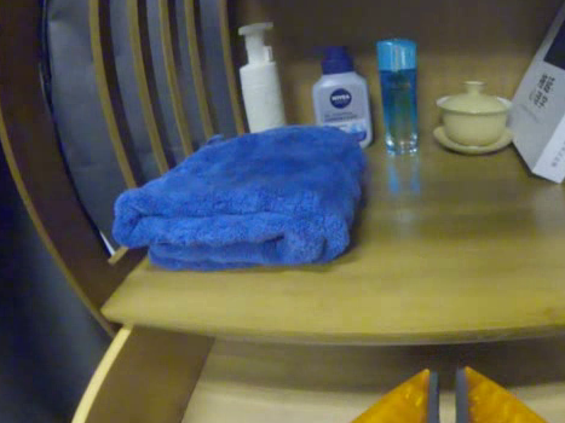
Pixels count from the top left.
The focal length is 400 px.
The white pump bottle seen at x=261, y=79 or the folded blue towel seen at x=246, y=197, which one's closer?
That would be the folded blue towel.
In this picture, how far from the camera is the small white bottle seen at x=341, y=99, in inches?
That's 16.4 in.
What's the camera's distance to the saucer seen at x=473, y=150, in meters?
The depth is 0.360 m.
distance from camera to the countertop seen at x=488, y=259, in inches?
Depth: 8.8 in.
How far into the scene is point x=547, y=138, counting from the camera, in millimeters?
276 mm.
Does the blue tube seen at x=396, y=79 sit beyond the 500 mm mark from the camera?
no
